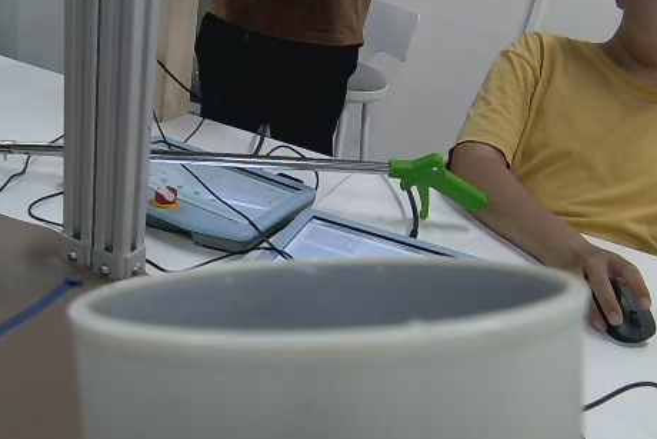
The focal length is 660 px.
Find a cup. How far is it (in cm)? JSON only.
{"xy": [343, 422], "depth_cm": 10.4}
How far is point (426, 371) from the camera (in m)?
0.105
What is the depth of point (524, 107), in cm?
114.9
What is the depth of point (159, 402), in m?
0.109
